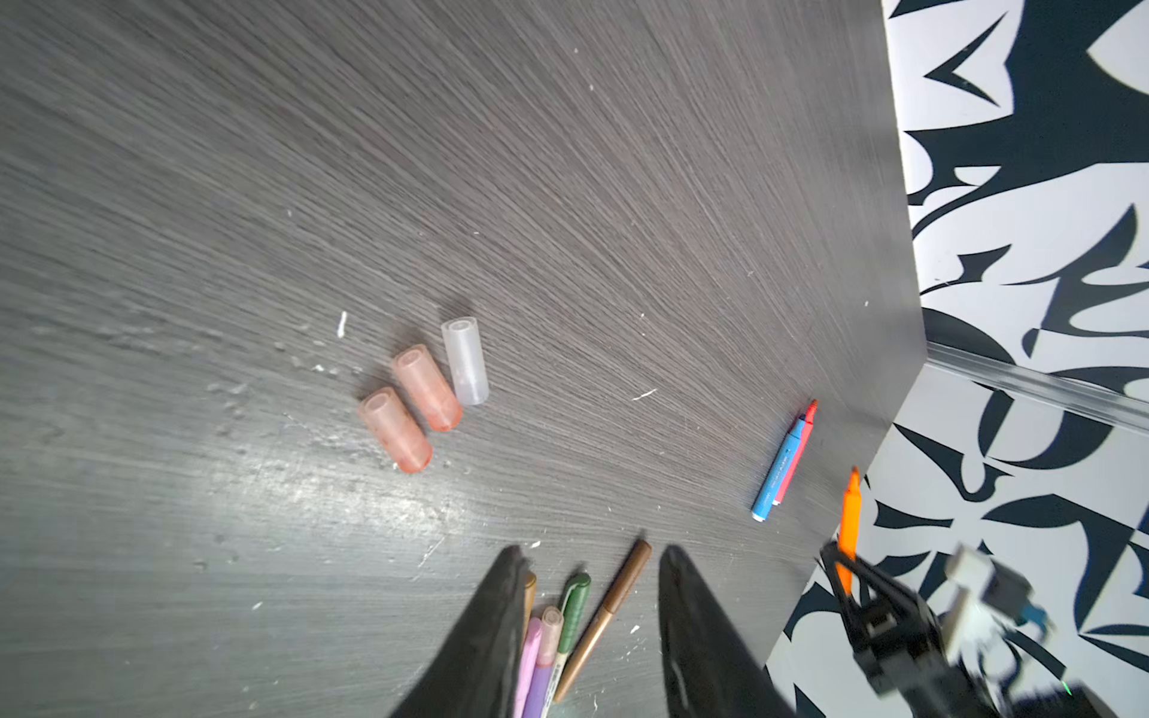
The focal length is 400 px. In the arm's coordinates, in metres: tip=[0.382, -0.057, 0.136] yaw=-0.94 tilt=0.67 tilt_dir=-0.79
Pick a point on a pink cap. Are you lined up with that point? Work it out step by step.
Pink cap: at (385, 414)
Going straight down, the gripper lands at: (434, 395)
Gap right in the picture ≈ -0.021 m
Gap up in the picture ≈ -0.001 m
Picture right, in the arm's axes = (cos(yaw), sin(yaw)) = (cos(-0.94), sin(-0.94)) = (0.590, -0.808)
Picture up, in the arm's axes = (-sin(yaw), cos(yaw)) = (0.808, 0.590)
Move = gap right * picture right + gap up * picture up = -0.021 * (0.590, -0.808) + (-0.001) * (0.808, 0.590) = (-0.013, 0.016) m
Target = tip + move = (0.382, -0.057) + (-0.013, 0.016) = (0.369, -0.041) m
Distance to move = sqrt((-0.013)^2 + 0.016^2) = 0.021 m
Lined up (within 0.02 m)? 0.021 >= 0.02, so no
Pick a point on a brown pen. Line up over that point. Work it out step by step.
Brown pen: at (640, 554)
Going straight down, the gripper lands at: (434, 395)
Gap right in the picture ≈ 0.141 m
Gap up in the picture ≈ -0.185 m
Picture right, in the arm's axes = (cos(yaw), sin(yaw)) = (cos(-0.94), sin(-0.94)) = (0.590, -0.808)
Picture up, in the arm's axes = (-sin(yaw), cos(yaw)) = (0.808, 0.590)
Move = gap right * picture right + gap up * picture up = 0.141 * (0.590, -0.808) + (-0.185) * (0.808, 0.590) = (-0.066, -0.223) m
Target = tip + move = (0.382, -0.057) + (-0.066, -0.223) = (0.316, -0.280) m
Distance to move = sqrt((-0.066)^2 + (-0.223)^2) = 0.233 m
Lined up already (within 0.02 m)? 0.233 >= 0.02, so no
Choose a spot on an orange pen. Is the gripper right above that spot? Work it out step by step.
Orange pen: at (844, 574)
Going straight down, the gripper lands at: (434, 395)
Gap right in the picture ≈ 0.342 m
Gap up in the picture ≈ -0.268 m
Picture right, in the arm's axes = (cos(yaw), sin(yaw)) = (cos(-0.94), sin(-0.94)) = (0.590, -0.808)
Picture up, in the arm's axes = (-sin(yaw), cos(yaw)) = (0.808, 0.590)
Move = gap right * picture right + gap up * picture up = 0.342 * (0.590, -0.808) + (-0.268) * (0.808, 0.590) = (-0.015, -0.434) m
Target = tip + move = (0.382, -0.057) + (-0.015, -0.434) = (0.367, -0.491) m
Distance to move = sqrt((-0.015)^2 + (-0.434)^2) = 0.434 m
Lined up (within 0.02 m)? 0.434 >= 0.02, so no
